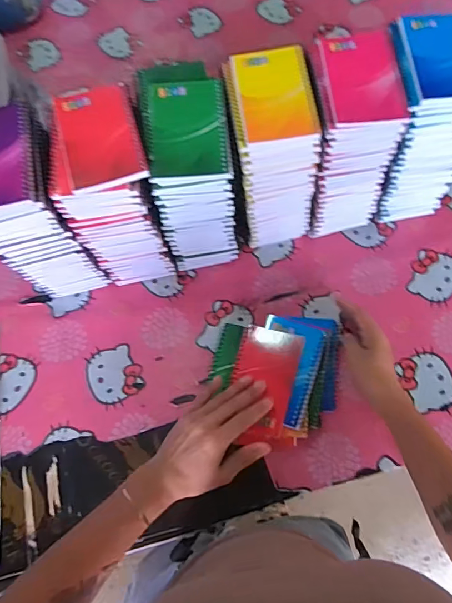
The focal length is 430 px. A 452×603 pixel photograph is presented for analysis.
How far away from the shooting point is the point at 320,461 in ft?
1.804

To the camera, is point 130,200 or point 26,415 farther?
point 26,415

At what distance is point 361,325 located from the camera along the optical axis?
1.745 feet

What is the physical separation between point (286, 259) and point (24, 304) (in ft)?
1.328

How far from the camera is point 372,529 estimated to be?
4.279ft

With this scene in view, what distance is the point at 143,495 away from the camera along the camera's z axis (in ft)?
1.538

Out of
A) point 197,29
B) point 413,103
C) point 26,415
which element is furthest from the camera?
point 197,29

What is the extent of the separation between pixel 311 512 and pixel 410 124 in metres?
1.233

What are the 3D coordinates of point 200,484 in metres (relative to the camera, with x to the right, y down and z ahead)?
(-0.027, 0.204, 0.481)

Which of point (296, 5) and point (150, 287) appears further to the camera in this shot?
point (296, 5)

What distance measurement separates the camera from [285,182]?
1.790 ft

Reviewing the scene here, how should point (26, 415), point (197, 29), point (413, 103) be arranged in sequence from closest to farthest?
point (413, 103) < point (26, 415) < point (197, 29)

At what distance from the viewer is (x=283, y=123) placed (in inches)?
18.75

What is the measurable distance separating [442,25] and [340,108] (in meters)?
0.183

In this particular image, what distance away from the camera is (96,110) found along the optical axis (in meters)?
0.503

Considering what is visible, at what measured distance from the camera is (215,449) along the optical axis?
1.589ft

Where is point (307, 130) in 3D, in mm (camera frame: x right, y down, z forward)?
(90, -185, 468)

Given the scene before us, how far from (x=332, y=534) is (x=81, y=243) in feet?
1.983

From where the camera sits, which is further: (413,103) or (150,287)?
(150,287)

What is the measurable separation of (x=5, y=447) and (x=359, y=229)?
1.960 ft

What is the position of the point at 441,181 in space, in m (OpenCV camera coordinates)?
(0.301, -0.167, 0.589)

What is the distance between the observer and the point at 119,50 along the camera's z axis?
87.7 centimetres

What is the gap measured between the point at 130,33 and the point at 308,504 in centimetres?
135.0
